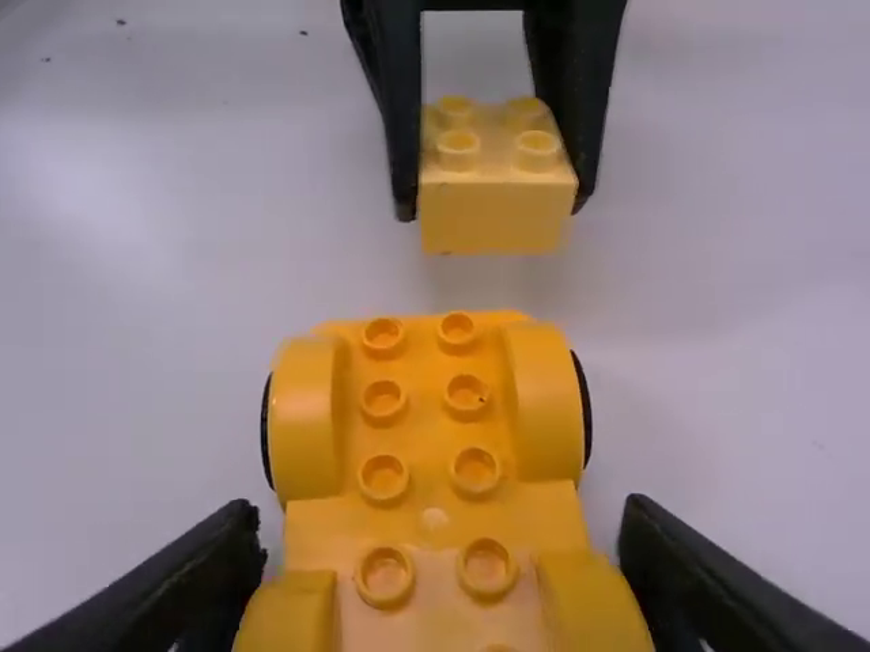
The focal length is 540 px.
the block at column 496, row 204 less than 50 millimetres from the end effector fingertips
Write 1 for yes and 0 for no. 0
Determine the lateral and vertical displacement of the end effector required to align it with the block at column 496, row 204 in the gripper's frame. 12 millimetres right, then 48 millimetres up
